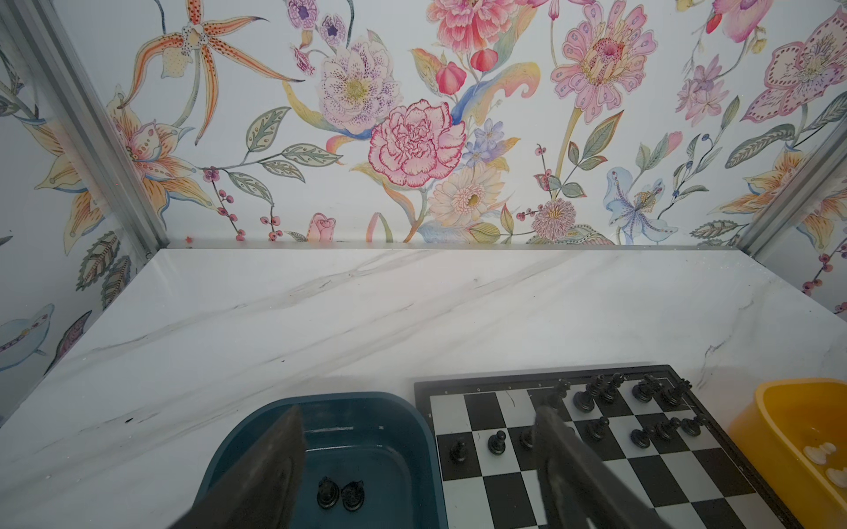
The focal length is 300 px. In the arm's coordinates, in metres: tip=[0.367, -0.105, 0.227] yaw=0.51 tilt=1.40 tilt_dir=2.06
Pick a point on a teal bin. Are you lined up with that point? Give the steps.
Teal bin: pixel (330, 402)
Where the gripper would land if lowered vertically: below the picture
Gap right in the picture ≈ -0.060 m
Gap up in the picture ≈ 0.090 m
Picture right, in the arm's axes = (cos(yaw), sin(yaw)) = (cos(0.51), sin(0.51)) = (0.873, 0.488)
Picture up, in the arm's axes = (-sin(yaw), cos(yaw)) = (-0.488, 0.873)
Move = gap right × picture right + gap up × picture up = -0.060 × (0.873, 0.488) + 0.090 × (-0.488, 0.873) = (-0.096, 0.049) m
Goal = tip + move = (0.367, -0.105) + (-0.096, 0.049) = (0.271, -0.056) m
Distance to move = √((-0.096)² + 0.049²) = 0.108 m
Lined up (within 0.02 m)? 0.108 ≥ 0.02, so no
